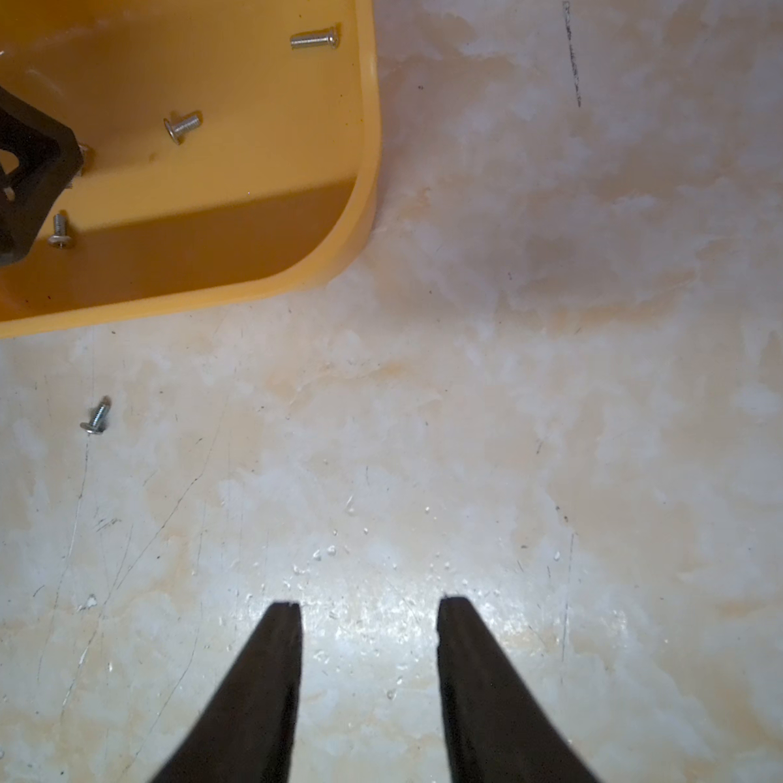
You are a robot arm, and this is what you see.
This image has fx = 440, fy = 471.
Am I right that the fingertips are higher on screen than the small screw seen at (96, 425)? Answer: no
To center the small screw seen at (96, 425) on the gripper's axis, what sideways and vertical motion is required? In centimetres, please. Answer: left by 14.9, down by 3.9
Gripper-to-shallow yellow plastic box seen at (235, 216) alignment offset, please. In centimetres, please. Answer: left by 6.5, up by 6.1
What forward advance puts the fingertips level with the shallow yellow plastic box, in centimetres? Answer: 16.8
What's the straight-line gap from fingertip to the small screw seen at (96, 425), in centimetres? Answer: 21.1
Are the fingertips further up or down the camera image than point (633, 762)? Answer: up
